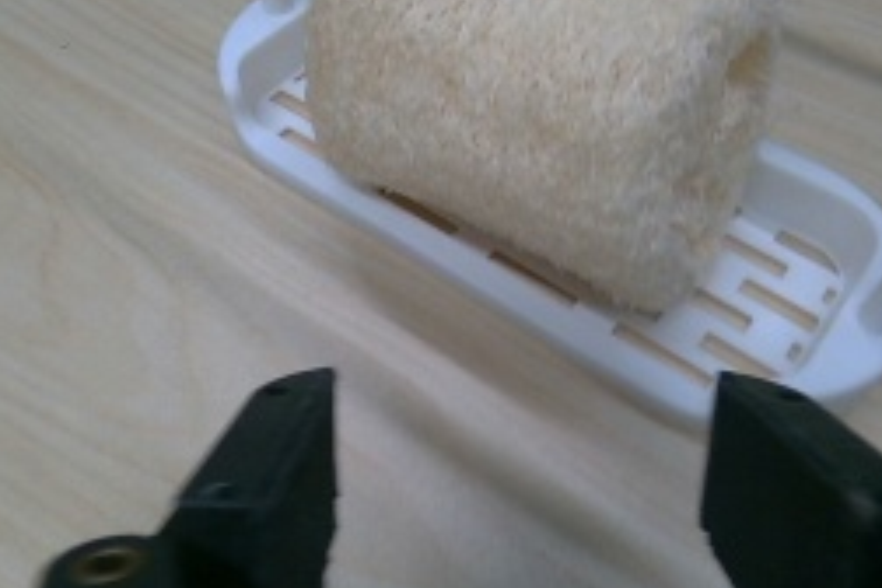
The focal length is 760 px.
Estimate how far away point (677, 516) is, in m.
0.138
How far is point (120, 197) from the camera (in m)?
0.177
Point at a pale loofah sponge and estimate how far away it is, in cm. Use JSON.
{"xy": [537, 78], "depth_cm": 11.5}
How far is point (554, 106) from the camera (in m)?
0.115
